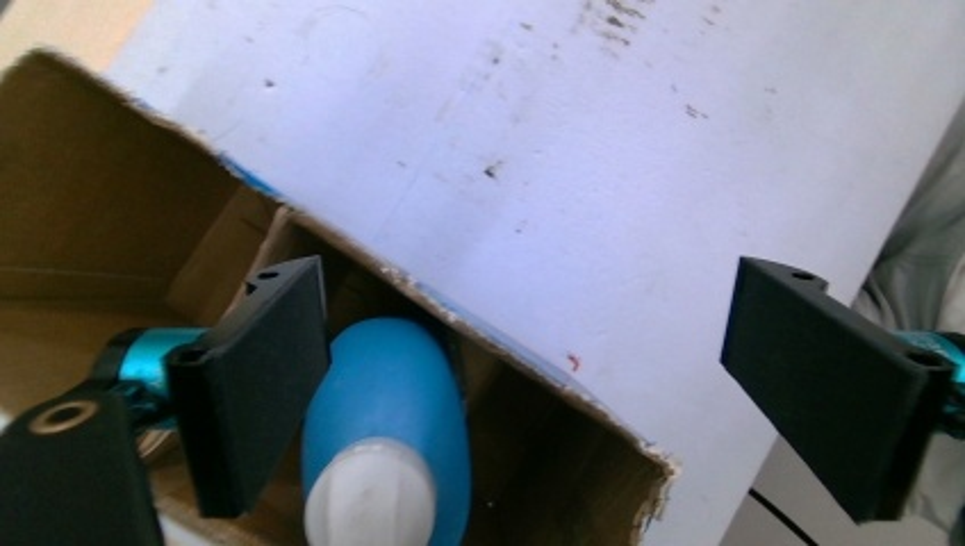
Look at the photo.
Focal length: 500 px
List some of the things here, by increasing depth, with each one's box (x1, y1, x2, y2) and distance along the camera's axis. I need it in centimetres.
- blue bottle: [303, 318, 471, 546]; 13.2 cm
- brown cardboard box: [0, 52, 671, 544]; 23.5 cm

